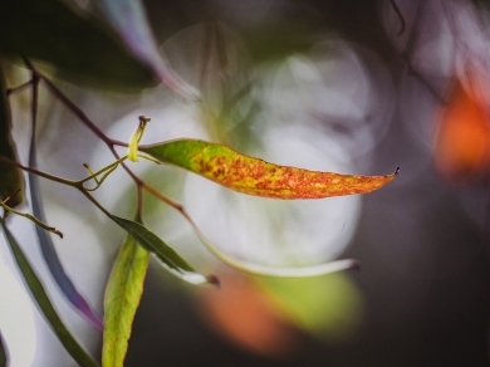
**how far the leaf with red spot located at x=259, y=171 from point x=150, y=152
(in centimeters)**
Around 4.4 cm, point to point.

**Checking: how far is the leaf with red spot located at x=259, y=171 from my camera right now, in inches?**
It's roughly 13.3 in from the lens.

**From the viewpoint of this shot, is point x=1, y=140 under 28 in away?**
yes

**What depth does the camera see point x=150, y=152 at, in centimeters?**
Maybe 34.7 cm.

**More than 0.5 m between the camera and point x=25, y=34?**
no

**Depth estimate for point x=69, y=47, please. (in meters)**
Somewhere near 0.380 m.

